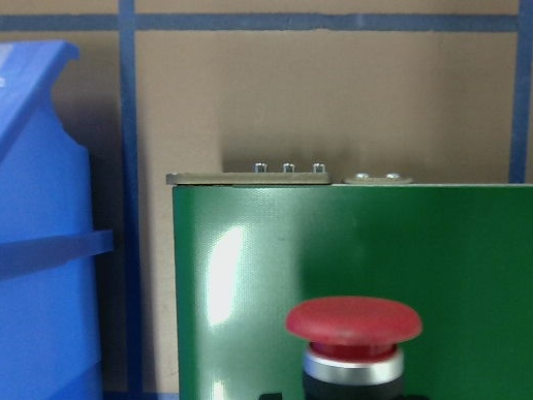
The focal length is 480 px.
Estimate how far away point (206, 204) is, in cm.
23.2
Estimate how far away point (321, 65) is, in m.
0.288
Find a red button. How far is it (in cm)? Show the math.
Position in the image: (346, 328)
Endpoints: (288, 328), (420, 328)
Size in pixels = 420 − 288 = 132 px
Real size ≈ 3.8 cm
Depth = focal length × real size ÷ size in pixels = 480 × 3.8 ÷ 132 = 13.8 cm
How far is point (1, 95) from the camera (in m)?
0.220
